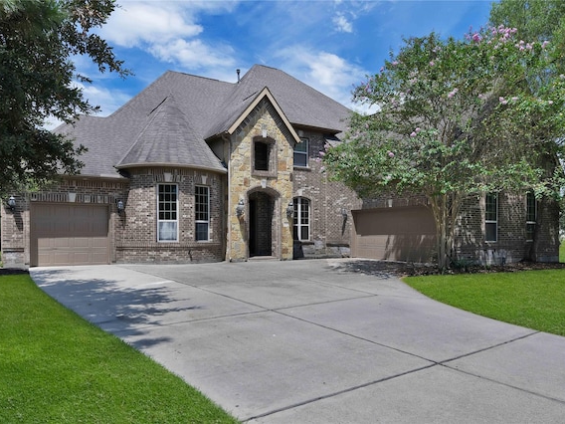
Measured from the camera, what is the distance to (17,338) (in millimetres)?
5474

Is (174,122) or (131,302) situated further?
(174,122)

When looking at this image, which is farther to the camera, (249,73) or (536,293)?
(249,73)

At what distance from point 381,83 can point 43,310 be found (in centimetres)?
1094

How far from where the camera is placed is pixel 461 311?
8398 mm

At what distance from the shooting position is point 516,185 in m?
12.2

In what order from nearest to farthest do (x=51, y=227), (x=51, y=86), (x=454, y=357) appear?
(x=454, y=357) < (x=51, y=86) < (x=51, y=227)

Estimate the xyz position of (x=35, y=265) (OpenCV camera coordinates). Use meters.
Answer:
(-9.01, 1.94, 15.26)

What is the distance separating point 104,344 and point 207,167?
11566 mm

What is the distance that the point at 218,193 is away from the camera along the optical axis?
1740 centimetres

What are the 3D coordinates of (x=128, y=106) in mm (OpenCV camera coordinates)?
(-7195, -4912, 19678)

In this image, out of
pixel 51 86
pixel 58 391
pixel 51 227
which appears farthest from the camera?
pixel 51 227

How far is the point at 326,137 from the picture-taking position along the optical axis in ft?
69.2

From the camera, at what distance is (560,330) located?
6783mm

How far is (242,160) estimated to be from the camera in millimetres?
17624

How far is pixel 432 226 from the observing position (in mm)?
16676

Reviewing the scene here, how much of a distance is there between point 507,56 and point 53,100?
11604mm

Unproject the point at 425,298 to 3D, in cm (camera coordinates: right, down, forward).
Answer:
(325, 196, 974)

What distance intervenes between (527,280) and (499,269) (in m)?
3.20

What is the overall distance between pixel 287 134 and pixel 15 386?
15.9 meters

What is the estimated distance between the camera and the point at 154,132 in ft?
55.8

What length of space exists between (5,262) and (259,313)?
1178cm

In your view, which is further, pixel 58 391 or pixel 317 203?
pixel 317 203
